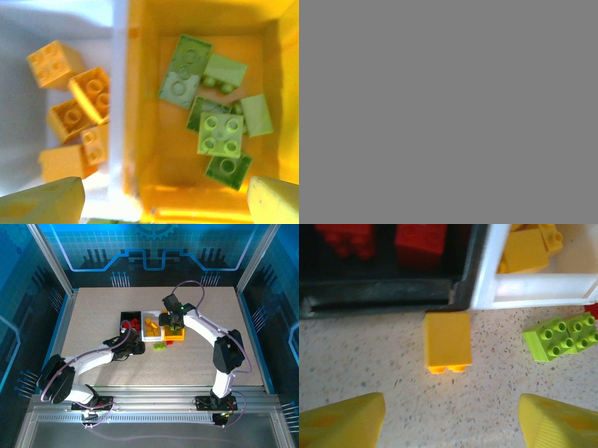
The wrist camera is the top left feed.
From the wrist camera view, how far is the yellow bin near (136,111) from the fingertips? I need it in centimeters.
5.8 cm
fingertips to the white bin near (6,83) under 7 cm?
no
